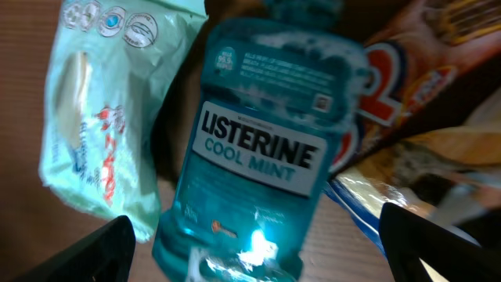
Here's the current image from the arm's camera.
A pointer held at the green wipes pack should indicate the teal plastic Listerine mouthwash bottle near column 284, row 74. Which way in the image does it aim horizontally, right or left?
right
Seen from the camera, which direction should I sweep my arm to get from the teal plastic Listerine mouthwash bottle near column 284, row 74 over to the green wipes pack: left or right?
left
